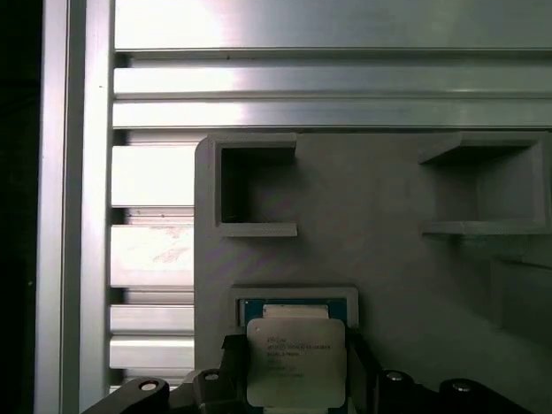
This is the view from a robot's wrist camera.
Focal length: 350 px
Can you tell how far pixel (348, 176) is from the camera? Close to 0.170 m.
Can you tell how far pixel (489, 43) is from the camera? Close to 0.178 m.
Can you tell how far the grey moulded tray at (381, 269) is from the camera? Close to 0.167 m.
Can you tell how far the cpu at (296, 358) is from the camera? Close to 0.148 m.
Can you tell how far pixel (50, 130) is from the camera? Close to 0.176 m.
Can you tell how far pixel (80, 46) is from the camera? Close to 0.180 m.
